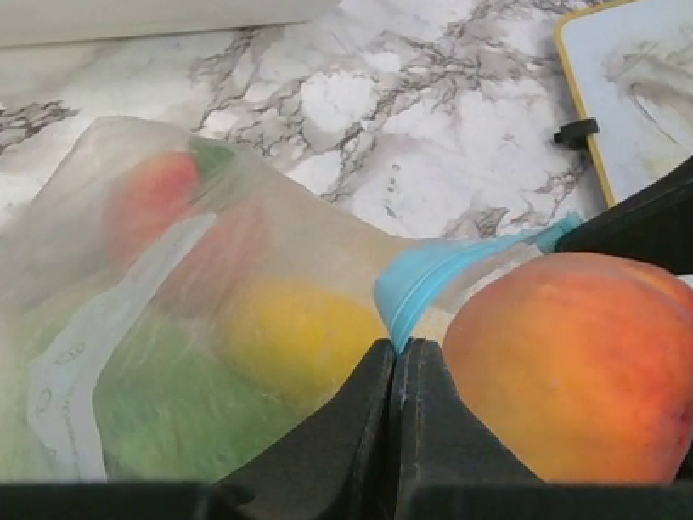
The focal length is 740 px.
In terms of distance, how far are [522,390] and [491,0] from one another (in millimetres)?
544

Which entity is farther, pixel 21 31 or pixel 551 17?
pixel 551 17

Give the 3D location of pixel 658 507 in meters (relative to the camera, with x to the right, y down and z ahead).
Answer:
(0.014, 0.011, 0.032)

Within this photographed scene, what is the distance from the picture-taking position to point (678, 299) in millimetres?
178

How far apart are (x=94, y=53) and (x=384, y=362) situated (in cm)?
37.1

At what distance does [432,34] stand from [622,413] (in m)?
0.474

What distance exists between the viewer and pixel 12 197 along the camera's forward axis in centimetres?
38.8

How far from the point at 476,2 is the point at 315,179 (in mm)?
263

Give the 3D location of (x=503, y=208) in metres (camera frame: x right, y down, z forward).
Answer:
(0.122, -0.040, 0.557)

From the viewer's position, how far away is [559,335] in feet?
0.566

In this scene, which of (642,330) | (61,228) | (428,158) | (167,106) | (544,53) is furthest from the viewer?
(544,53)

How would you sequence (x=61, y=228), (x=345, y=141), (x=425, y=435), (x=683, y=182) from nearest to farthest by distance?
(x=425, y=435)
(x=683, y=182)
(x=61, y=228)
(x=345, y=141)

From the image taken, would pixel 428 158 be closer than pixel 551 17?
Yes

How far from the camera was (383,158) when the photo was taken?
515mm

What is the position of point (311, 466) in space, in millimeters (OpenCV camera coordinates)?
(-4, 23, 84)

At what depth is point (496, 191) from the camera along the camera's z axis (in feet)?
1.836

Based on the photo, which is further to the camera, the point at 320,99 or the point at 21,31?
the point at 320,99

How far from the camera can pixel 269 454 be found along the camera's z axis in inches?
3.50

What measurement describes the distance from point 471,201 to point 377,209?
0.086 meters

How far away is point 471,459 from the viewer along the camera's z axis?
0.276 ft

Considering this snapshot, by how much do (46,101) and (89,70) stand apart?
0.032 m

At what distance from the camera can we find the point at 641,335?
0.553ft

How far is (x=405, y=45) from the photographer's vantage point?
1.858 ft
